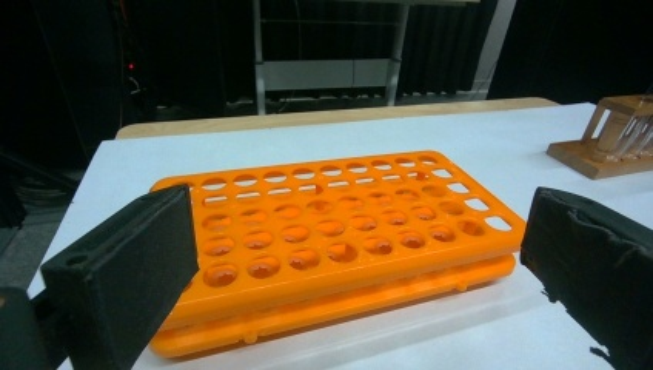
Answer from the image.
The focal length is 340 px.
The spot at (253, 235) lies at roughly 20 centimetres from the camera.
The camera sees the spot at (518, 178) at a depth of 38 centimetres.
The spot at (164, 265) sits 7 centimetres from the camera.
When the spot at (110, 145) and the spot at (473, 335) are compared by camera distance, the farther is the spot at (110, 145).
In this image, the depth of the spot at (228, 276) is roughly 18 centimetres.
